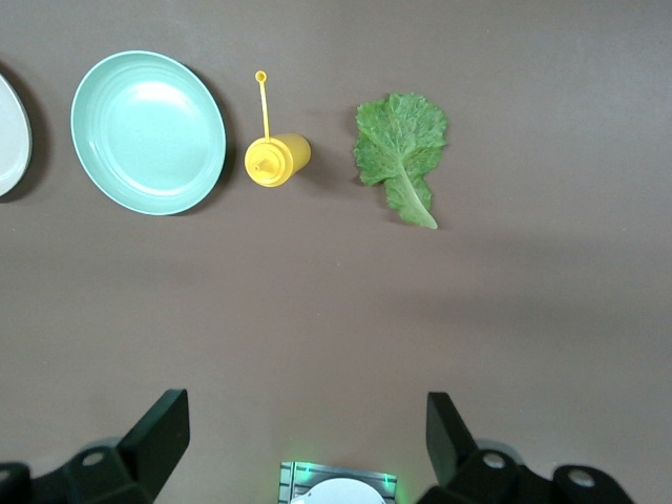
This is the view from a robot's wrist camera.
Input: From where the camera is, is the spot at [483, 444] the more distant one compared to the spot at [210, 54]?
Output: Yes
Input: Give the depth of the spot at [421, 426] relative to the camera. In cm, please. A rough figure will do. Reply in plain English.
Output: The depth is 64 cm.
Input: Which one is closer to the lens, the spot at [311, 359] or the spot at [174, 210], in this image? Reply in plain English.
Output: The spot at [174, 210] is nearer the lens.
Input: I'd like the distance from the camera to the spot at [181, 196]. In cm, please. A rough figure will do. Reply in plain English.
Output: 54 cm.
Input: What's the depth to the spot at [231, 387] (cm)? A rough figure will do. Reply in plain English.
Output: That's 64 cm.
